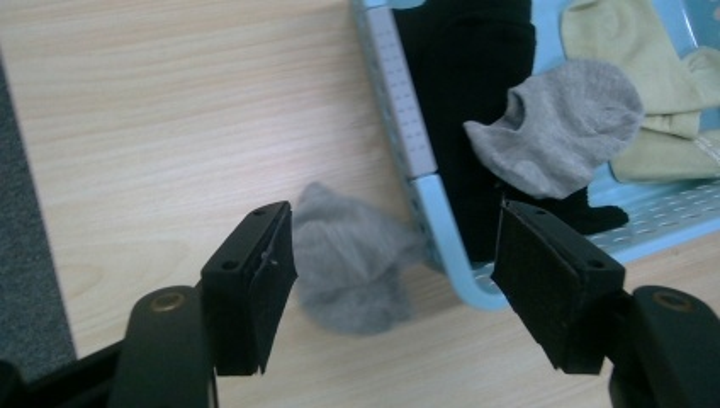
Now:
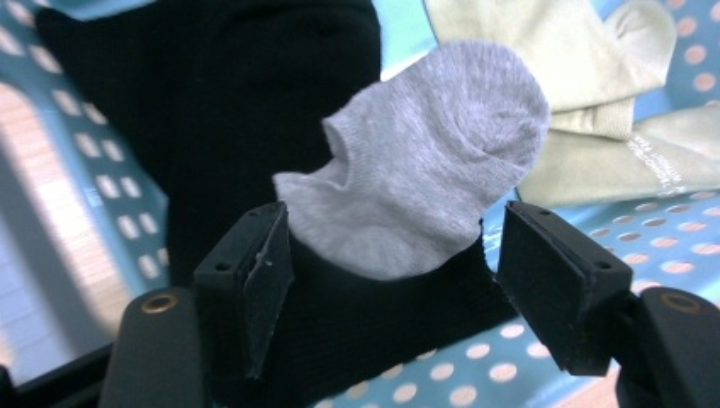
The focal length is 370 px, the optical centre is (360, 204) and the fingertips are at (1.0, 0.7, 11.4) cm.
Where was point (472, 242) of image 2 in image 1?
[583, 186]
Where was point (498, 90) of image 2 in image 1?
[607, 93]
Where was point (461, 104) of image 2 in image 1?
[580, 99]
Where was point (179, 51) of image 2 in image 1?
[424, 37]
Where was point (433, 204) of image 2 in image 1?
[565, 155]
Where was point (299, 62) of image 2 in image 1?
[490, 54]
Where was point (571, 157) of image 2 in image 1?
[651, 146]
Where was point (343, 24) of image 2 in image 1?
[521, 37]
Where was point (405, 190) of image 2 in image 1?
[548, 142]
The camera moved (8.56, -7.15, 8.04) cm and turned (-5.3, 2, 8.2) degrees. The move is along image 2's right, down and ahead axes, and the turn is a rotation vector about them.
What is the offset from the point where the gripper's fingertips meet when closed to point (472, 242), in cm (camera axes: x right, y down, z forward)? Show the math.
Match in image 1: (583, 186)
Lens distortion: small
Corrected for the turn = (583, 186) rotated by (5.3, -2, -8.2) degrees = (561, 122)
Disparity in y = 122 - 242 = -120 px
Pixels from centre = 122 - 204 = -82 px
Depth = (focal length × move down - pixels from centre × move ahead) / disparity = (370 × (-7.15) - (-82) × 8.04) / (-120) = (-2645.5 - (-659.28)) / (-120) = -1986.22 / (-120) = 16.6 cm
Right of the camera = (x - centre x) × depth / focal length = (472 - 360) × 16.6 / 370 = 5.0 cm
Down from the camera = (y - centre y) × depth / focal length = (242 - 204) × 16.6 / 370 = 1.7 cm
Offset = (right, down, depth) - fingertips = (5.0, 1.7, 16.6) - (1.0, 0.7, 11.4) = (4.0, 1.0, 5.2) cm
Is that point where the fingertips would close? no
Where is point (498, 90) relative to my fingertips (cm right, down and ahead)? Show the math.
Match in image 1: (607, 93)
Lens distortion: small
Corrected for the turn = (607, 93) rotated by (5.3, -2, -8.2) degrees = (577, 23)
Disparity in x = 577 - 498 = 79 px
Pixels from centre = 577 - 360 = 217 px
Depth = (focal length × move right - pixels from centre × move ahead) / disparity = (370 × 8.56 - 217 × 8.04) / 79 = (3167.2 - 1744.68) / 79 = 1422.52 / 79 = 18.0 cm
Right of the camera = (x - centre x) × depth / focal length = (498 - 360) × 18.0 / 370 = 6.7 cm
Down from the camera = (y - centre y) × depth / focal length = (90 - 204) × 18.0 / 370 = -5.5 cm
Offset = (right, down, depth) - fingertips = (6.7, -5.5, 18.0) - (1.0, 0.7, 11.4) = (5.7, -6.2, 6.6) cm
Is that point where the fingertips would close? no
